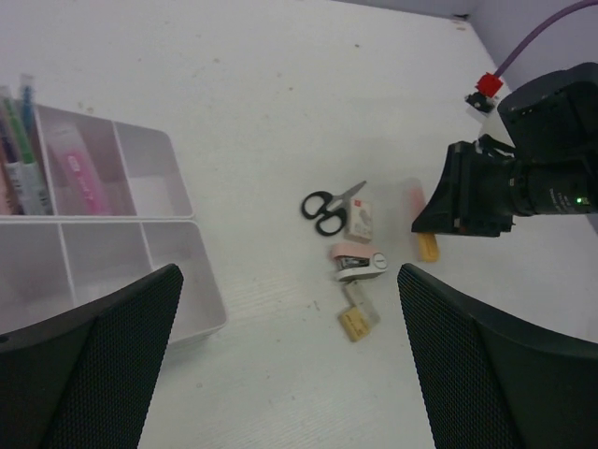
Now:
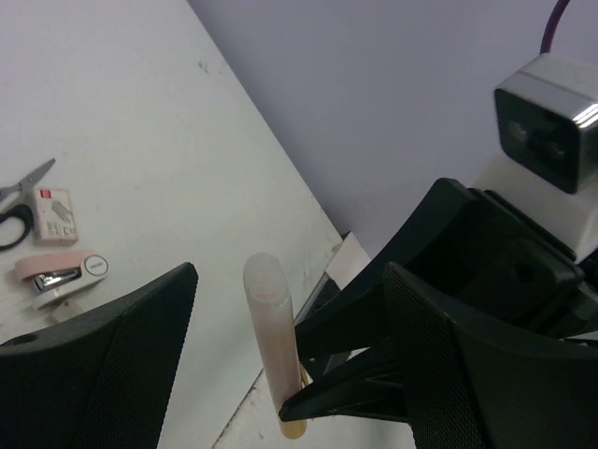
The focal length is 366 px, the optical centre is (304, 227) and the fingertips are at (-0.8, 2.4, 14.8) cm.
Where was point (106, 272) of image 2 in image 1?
[386, 268]
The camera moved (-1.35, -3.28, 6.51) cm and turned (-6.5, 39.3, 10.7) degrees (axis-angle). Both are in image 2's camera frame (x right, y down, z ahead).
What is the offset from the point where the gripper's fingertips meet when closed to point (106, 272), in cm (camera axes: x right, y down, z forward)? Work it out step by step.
Same point in image 1: (386, 268)
Lens distortion: small
With the camera's turn undone = (386, 268) rotated by (6.5, -39.3, -10.7) degrees = (125, 235)
Disparity in y = 235 - 272 = -37 px
Pixels from centre = 235 - 227 = 8 px
Depth = (focal length * move down - pixels from centre * move ahead) / disparity = (366 * (-3.28) - 8 * 6.51) / (-37) = (-1200.48 - 52.08) / (-37) = -1252.56 / (-37) = 33.9 cm
Right of the camera ≈ -18.6 cm
Down from the camera ≈ 4.2 cm
From the fingertips = (right, down, depth) - fingertips = (-18.6, 4.2, 33.9) - (-0.8, 2.4, 14.8) = (-17.8, 1.8, 19.1) cm
Between the fingers? no
